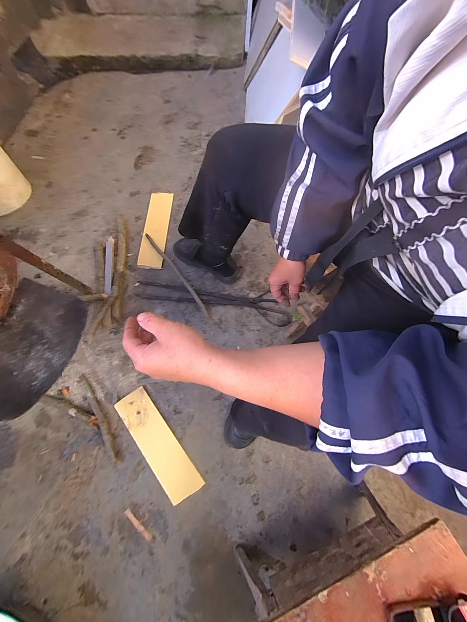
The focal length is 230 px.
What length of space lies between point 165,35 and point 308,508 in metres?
2.073

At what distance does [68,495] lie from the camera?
57.5cm

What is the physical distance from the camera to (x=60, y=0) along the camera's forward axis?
1213 millimetres

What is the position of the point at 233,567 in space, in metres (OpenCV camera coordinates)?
(0.000, 0.579, 0.526)

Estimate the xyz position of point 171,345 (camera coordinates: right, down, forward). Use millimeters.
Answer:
(-61, 34, 230)

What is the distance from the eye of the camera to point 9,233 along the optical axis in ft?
2.787

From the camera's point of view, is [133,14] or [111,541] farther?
[133,14]

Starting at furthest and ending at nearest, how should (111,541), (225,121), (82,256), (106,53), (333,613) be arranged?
(106,53) > (225,121) > (82,256) > (111,541) > (333,613)

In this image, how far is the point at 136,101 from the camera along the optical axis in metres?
1.092

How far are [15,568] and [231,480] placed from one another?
20.27 inches

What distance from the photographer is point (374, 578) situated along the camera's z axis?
1.117ft

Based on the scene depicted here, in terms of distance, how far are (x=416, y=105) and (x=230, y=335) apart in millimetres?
600

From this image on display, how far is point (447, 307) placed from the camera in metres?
0.190

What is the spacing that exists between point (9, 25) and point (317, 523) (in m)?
2.154

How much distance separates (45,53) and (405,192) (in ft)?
6.083

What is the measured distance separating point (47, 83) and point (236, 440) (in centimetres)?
202.2

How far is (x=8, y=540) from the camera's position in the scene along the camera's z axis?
54.7 centimetres

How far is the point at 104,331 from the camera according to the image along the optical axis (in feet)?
2.315

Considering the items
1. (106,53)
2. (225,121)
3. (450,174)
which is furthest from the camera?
(106,53)

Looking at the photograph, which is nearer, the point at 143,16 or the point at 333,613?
the point at 333,613

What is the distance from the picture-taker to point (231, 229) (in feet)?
1.724

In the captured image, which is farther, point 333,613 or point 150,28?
point 150,28

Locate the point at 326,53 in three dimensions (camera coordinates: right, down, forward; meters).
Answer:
(0.104, -0.286, 0.260)
